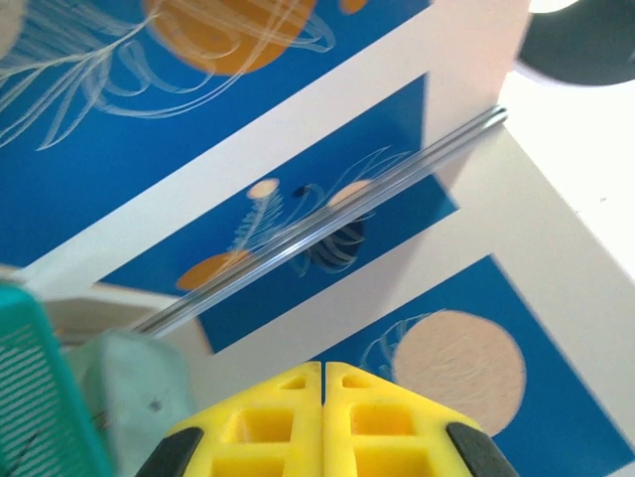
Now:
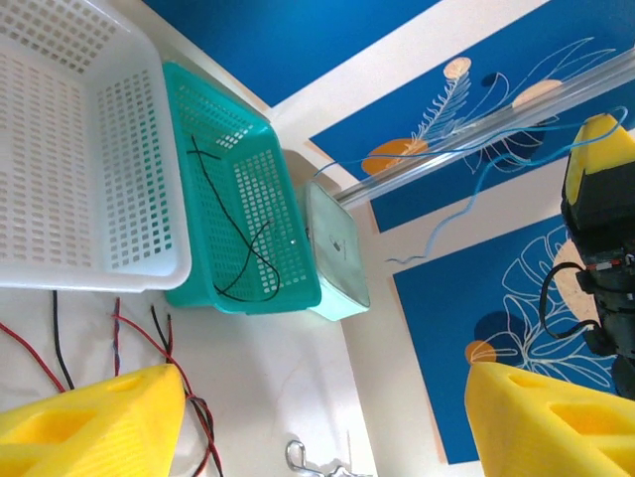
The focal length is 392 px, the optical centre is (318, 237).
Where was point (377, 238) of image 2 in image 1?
[213, 361]
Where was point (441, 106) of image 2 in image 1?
[253, 221]
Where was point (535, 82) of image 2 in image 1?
[346, 185]
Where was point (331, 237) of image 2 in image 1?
[146, 396]
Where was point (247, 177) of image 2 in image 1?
out of view
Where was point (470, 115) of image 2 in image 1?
[289, 220]
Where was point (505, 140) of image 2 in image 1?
[330, 238]
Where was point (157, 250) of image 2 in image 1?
out of view
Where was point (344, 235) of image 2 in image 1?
[166, 380]
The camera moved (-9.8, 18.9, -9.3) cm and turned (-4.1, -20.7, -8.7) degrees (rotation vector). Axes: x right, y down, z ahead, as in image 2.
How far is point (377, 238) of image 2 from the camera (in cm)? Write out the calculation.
Same point in image 1: (213, 361)
Lens distortion: small
Without the rotation = (213, 361) rotated by (4.1, 20.7, 8.7) degrees = (343, 321)
Shift in y = 321 - 238 = 83 px
Pixels from centre = 321 - 237 = 84 px
Depth = (focal length · move down - pixels from centre · move ahead) / shift = (392 · 18.9 - 84 · (-9.3)) / 83 = (7408.8 - (-781.2)) / 83 = 8190 / 83 = 98.7 cm
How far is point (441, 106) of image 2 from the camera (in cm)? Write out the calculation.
Same point in image 1: (253, 221)
Lens distortion: small
Without the rotation = (253, 221) rotated by (4.1, 20.7, 8.7) degrees = (401, 193)
Shift in y = 193 - 106 = 87 px
Pixels from centre = 193 - 237 = -44 px
Depth = (focal length · move down - pixels from centre · move ahead) / shift = (392 · 18.9 - (-44) · (-9.3)) / 87 = (7408.8 - 409.2) / 87 = 6999.6 / 87 = 80.5 cm
